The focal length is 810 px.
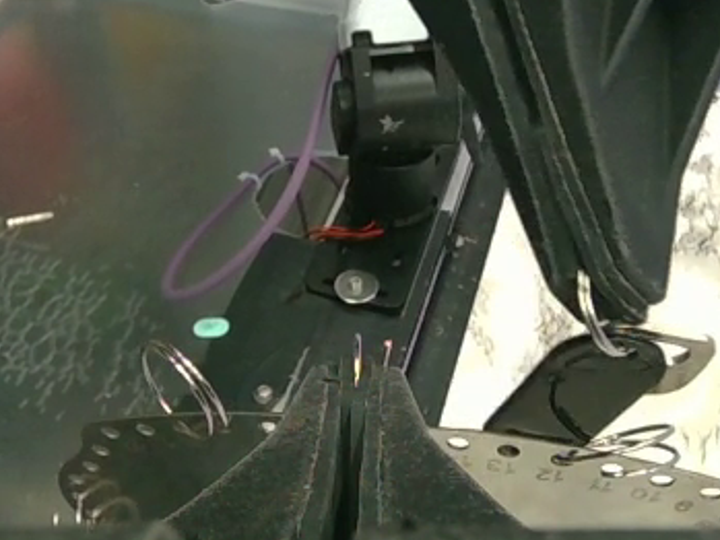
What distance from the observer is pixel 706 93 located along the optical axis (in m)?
0.15

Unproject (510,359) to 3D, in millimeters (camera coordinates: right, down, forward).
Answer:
(97, 58, 517)

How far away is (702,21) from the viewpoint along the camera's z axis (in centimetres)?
16.1

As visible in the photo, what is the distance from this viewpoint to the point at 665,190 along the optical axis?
14.1 centimetres

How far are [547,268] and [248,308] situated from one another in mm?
427

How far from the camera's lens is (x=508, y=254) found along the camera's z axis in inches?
22.86

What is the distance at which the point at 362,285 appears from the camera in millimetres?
553

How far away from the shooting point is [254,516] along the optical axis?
7.9cm

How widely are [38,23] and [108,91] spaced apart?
0.15 meters

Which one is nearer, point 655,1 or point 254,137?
point 655,1

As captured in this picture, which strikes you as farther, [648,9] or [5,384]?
[5,384]

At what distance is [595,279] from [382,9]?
1.271 feet

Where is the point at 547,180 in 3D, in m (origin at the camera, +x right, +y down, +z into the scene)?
(0.031, -0.015, 0.133)

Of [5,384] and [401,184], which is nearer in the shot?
[5,384]

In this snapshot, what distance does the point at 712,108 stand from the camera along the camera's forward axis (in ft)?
2.28

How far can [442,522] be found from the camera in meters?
0.08

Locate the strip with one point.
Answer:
[640,495]

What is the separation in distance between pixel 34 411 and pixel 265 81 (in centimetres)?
36.2
